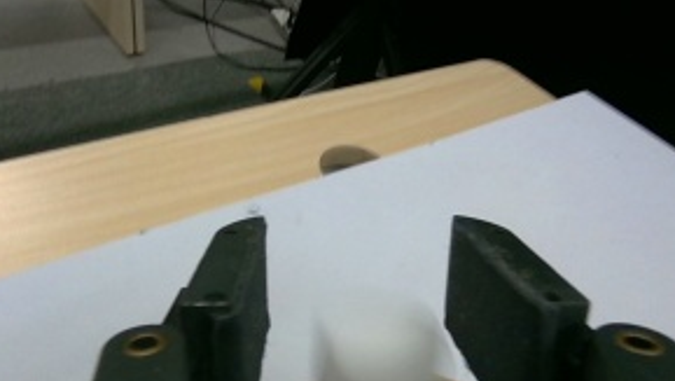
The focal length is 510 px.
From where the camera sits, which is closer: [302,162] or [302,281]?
[302,281]

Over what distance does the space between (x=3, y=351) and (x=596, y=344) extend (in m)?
0.20

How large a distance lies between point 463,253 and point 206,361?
0.05 meters

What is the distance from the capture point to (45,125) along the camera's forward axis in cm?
129.7

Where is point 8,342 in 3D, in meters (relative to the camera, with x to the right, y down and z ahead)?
(-0.128, 0.059, 0.188)

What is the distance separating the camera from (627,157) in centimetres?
39.2

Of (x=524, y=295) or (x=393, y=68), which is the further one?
(x=393, y=68)

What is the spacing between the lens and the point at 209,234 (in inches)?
9.84

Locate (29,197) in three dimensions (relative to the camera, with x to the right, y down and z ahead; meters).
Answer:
(-0.167, 0.004, 0.267)

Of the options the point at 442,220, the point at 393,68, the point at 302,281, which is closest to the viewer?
the point at 302,281

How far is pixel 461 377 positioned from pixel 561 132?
25.0cm

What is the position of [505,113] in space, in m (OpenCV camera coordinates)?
(0.145, -0.066, 0.448)

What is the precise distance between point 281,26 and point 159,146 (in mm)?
1710

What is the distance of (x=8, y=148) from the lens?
1.21m

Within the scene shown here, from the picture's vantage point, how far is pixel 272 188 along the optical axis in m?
0.32

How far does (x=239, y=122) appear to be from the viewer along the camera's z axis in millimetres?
358

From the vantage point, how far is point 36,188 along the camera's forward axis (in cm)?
27.3

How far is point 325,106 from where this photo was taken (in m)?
0.40

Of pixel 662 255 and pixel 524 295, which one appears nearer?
pixel 524 295

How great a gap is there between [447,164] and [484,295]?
0.840 ft

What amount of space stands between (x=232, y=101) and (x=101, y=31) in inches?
21.44

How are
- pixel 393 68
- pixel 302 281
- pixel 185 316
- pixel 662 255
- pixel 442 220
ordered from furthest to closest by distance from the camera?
pixel 393 68 > pixel 662 255 > pixel 442 220 > pixel 302 281 > pixel 185 316

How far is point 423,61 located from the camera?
4.127ft
